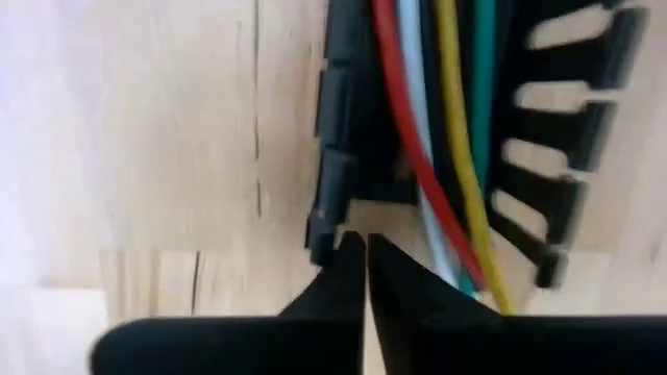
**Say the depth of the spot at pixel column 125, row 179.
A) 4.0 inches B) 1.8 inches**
A)

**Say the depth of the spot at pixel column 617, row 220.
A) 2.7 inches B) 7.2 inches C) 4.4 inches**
C)

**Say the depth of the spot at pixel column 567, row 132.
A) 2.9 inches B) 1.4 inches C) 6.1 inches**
A)

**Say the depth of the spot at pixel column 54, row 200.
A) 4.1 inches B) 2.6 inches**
A)

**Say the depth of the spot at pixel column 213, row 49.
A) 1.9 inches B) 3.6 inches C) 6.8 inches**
B)

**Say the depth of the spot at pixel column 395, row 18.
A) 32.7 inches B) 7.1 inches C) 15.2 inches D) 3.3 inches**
D)

